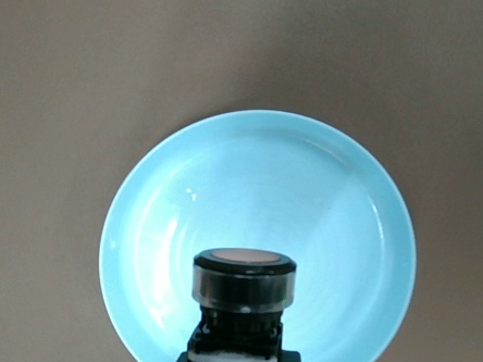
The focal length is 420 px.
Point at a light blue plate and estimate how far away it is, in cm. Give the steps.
Pixel: (265, 179)
Edges: (102, 236), (414, 261)
Size in the image = √((414 − 102)² + (261 − 236)²) = 313 px
Actual size ≈ 18.3 cm
Depth = focal length × actual size ÷ size in the image = 420 × 18.3 ÷ 313 = 24.6 cm
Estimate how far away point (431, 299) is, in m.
0.28
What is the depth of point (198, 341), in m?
0.14
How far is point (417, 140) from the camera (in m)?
0.25
